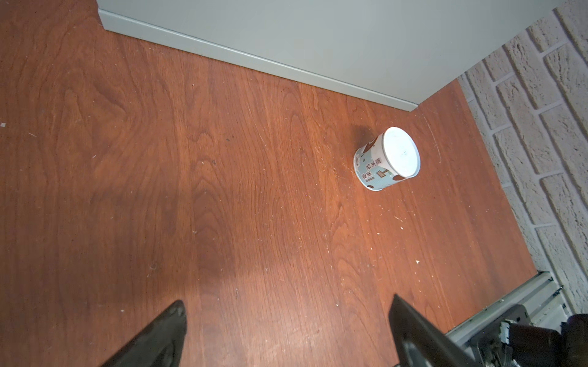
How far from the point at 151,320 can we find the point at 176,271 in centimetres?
4.0

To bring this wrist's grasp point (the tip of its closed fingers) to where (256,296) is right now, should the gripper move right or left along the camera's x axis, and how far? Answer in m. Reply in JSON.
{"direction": "left", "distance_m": 0.034}

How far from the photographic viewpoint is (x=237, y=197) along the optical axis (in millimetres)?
245

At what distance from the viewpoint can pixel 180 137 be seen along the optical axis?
237 mm

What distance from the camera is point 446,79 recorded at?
0.378m

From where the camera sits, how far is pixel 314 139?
0.322 meters

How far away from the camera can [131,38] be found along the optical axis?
9.63 inches

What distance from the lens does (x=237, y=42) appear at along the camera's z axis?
0.883ft

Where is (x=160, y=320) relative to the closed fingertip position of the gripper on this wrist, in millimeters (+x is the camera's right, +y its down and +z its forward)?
(-48, -5, -15)

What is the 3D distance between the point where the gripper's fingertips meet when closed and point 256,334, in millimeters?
152

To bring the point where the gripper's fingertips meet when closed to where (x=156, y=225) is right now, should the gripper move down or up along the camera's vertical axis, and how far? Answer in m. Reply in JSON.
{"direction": "up", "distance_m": 0.020}

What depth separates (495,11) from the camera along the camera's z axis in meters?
0.271

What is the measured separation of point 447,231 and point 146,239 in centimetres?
48.8

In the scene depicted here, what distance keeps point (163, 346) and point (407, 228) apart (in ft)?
1.230

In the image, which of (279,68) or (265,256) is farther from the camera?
(279,68)

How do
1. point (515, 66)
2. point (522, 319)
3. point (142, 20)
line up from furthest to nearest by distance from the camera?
point (515, 66), point (522, 319), point (142, 20)

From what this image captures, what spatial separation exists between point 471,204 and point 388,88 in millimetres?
316

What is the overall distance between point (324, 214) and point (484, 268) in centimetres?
38.8

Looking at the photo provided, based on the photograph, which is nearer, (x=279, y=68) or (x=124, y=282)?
(x=124, y=282)

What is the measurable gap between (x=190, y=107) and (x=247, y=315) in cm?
23.3

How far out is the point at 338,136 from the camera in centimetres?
34.6

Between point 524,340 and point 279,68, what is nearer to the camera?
point 279,68

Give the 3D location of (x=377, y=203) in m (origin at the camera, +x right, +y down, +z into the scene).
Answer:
(0.147, 0.019, 0.341)

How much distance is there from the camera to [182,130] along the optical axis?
0.788ft

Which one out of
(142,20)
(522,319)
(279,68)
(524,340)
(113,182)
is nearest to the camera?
(113,182)

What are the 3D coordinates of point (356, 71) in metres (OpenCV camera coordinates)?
(0.110, -0.184, 0.338)

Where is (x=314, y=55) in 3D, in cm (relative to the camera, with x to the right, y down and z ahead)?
(3.7, -18.5, 30.1)
